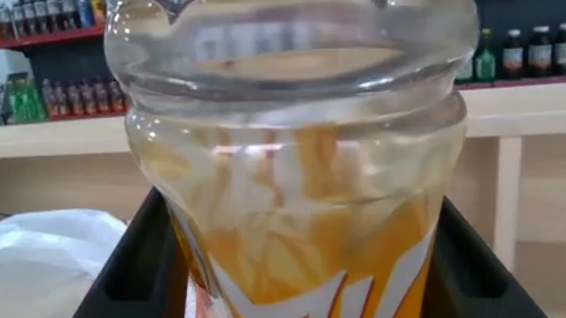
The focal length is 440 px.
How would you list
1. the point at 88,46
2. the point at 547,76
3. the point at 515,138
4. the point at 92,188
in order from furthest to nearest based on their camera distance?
the point at 88,46
the point at 547,76
the point at 92,188
the point at 515,138

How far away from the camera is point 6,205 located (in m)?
0.699

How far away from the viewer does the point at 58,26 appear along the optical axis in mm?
2018

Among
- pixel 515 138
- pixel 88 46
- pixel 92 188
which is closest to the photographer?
pixel 515 138

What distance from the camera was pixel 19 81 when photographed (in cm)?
221.3

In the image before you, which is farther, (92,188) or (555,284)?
(92,188)

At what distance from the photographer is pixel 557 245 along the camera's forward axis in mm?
497

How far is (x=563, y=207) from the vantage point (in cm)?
48.4

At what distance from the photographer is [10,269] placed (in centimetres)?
40.4

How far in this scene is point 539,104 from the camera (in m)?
0.420

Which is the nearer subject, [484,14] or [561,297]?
[561,297]

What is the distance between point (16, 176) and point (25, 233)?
0.322 m

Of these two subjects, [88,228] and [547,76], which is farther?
[547,76]

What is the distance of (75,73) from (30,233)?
2087 millimetres

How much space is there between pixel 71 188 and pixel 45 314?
0.257 metres

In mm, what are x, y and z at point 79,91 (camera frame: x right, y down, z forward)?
(-990, -327, 2105)

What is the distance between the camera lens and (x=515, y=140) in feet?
1.319

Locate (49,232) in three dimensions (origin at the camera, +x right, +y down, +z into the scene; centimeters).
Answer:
(-23.1, 7.2, 42.0)

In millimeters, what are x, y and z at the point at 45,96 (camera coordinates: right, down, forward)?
(-1184, -309, 2146)

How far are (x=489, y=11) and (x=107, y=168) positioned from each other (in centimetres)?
179.8

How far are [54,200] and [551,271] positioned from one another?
2.194ft

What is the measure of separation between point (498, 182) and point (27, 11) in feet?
7.266

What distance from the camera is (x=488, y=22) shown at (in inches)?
75.80
